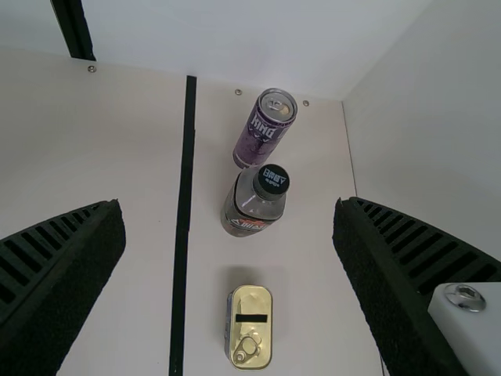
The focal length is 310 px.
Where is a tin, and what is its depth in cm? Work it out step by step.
Pixel: (249, 305)
Opposite edges: (225, 327), (272, 327)
Apparent size = 272 - 225 = 47 px
Actual size ≈ 6.1 cm
Distance = focal length · actual size / apparent size = 310 · 6.1 / 47 = 40.2 cm
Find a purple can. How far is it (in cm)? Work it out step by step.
Pixel: (274, 113)
Opposite edges: (247, 122), (280, 138)
Apparent size = √((280 - 247)² + (138 - 122)²) = 37 px
Actual size ≈ 5.1 cm
Distance = focal length · actual size / apparent size = 310 · 5.1 / 37 = 42.7 cm
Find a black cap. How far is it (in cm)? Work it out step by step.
Pixel: (272, 182)
Opposite edges: (261, 196), (281, 168)
Apparent size = √((281 - 261)² + (196 - 168)²) = 34 px
Actual size ≈ 4.1 cm
Distance = focal length · actual size / apparent size = 310 · 4.1 / 34 = 37.4 cm
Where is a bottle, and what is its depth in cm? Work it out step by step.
Pixel: (254, 204)
Opposite edges: (230, 190), (282, 211)
Apparent size = √((282 - 230)² + (211 - 190)²) = 56 px
Actual size ≈ 7.1 cm
Distance = focal length · actual size / apparent size = 310 · 7.1 / 56 = 39.3 cm
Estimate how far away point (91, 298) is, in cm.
8.9
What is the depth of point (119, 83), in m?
0.53
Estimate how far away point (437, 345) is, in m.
0.06
